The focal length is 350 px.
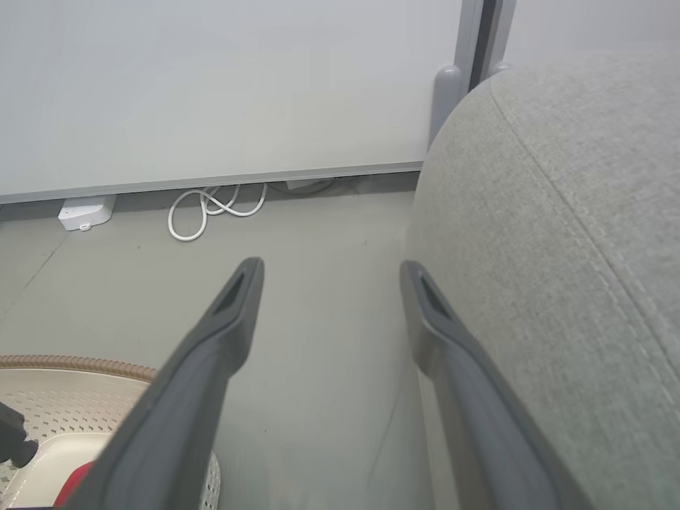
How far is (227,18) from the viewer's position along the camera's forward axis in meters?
0.463

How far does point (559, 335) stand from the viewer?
0.125 metres

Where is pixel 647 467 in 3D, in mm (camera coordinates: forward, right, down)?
(89, 82, 57)

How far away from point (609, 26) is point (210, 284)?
2.341ft

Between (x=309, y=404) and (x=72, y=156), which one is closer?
(x=309, y=404)

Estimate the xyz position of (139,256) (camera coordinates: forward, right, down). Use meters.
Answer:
(0.630, -0.371, 0.002)

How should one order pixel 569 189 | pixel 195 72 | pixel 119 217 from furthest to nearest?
pixel 119 217 > pixel 195 72 > pixel 569 189

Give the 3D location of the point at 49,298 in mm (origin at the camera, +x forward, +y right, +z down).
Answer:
(571, -496, 75)

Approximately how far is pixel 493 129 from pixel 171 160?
22.88 inches

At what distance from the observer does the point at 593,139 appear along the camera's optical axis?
16.0cm

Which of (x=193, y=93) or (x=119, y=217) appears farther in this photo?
(x=119, y=217)

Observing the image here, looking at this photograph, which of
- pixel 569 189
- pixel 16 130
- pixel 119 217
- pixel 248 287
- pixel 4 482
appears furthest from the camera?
pixel 119 217

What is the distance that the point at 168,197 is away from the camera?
2.464ft

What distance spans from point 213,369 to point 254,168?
61.2 centimetres

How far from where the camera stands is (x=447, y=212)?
23.2 cm

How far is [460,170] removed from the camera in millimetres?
224

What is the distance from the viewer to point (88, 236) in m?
0.678

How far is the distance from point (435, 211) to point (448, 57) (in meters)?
0.376

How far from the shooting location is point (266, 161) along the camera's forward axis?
629mm

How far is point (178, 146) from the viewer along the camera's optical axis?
601 millimetres

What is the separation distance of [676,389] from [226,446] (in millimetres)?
426

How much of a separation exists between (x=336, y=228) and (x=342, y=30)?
0.315 meters

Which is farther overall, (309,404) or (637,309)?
(309,404)
